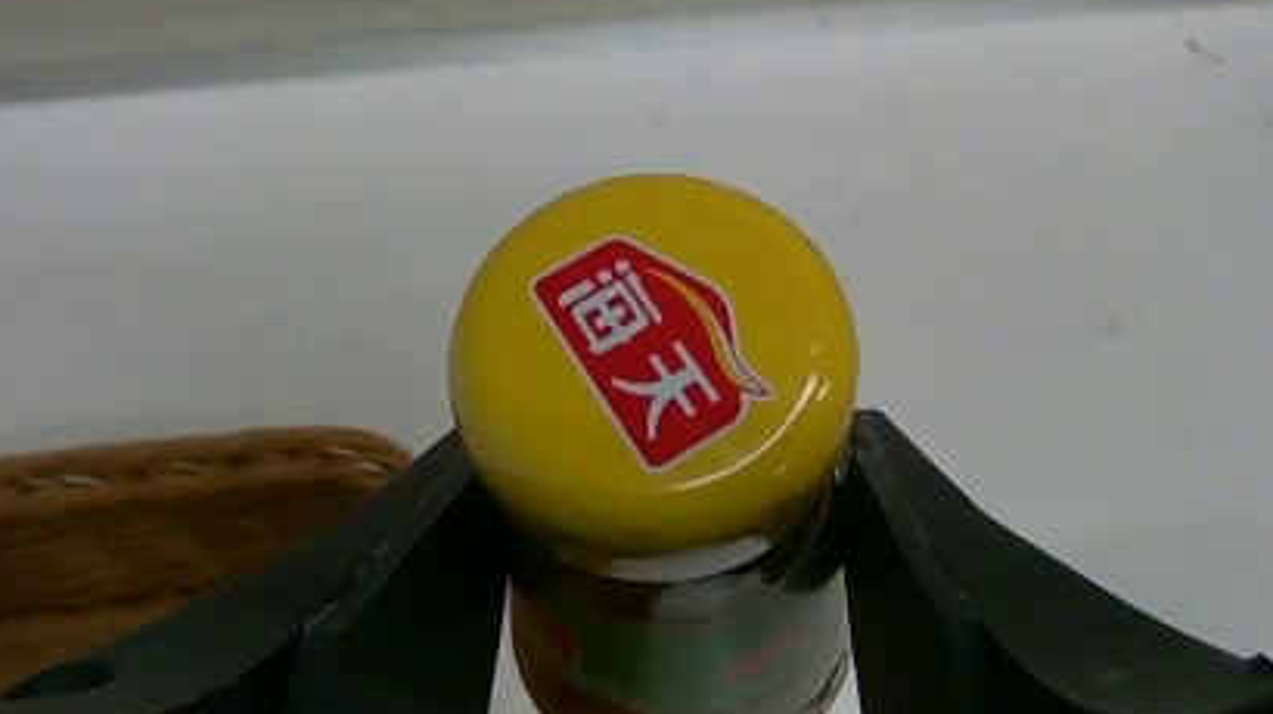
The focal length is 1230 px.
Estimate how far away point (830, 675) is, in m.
0.152
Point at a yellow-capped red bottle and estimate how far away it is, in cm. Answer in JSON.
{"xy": [653, 352], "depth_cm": 10.8}
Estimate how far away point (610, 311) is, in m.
0.110
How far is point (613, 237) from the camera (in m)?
0.117
